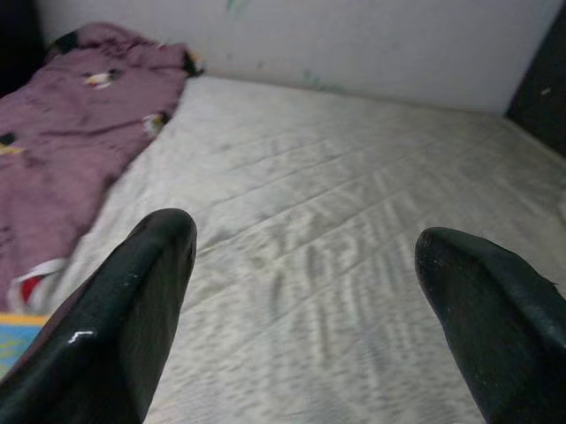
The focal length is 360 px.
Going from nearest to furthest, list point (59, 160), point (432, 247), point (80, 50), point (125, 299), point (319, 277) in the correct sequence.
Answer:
1. point (125, 299)
2. point (432, 247)
3. point (319, 277)
4. point (59, 160)
5. point (80, 50)

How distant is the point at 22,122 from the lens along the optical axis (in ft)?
2.75

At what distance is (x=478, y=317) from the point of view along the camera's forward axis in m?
0.07

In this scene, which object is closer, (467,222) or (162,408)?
(162,408)

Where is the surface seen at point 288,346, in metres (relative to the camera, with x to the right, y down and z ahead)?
(0.008, 0.184, 0.490)

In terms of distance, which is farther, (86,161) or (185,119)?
(185,119)

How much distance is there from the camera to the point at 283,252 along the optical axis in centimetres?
63.8

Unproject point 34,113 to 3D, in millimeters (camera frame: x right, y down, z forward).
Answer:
(-606, -244, 875)

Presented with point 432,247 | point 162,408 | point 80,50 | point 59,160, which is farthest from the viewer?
point 80,50

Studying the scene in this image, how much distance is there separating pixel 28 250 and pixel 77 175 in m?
0.20

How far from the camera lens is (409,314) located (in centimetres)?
56.0

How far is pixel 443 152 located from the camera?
1.09m

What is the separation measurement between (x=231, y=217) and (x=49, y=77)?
0.77 metres

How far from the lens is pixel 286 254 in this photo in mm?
633

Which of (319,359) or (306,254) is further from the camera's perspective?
(306,254)

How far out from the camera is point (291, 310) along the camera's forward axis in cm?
53.7

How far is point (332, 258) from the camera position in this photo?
64.2cm

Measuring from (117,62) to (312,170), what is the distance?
0.78 m

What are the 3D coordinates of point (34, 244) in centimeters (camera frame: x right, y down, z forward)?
(-37.7, 4.8, 54.3)

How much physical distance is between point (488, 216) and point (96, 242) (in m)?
0.83

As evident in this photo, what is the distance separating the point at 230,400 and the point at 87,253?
337 millimetres

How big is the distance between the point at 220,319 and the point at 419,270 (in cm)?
44.9

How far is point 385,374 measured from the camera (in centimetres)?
47.2
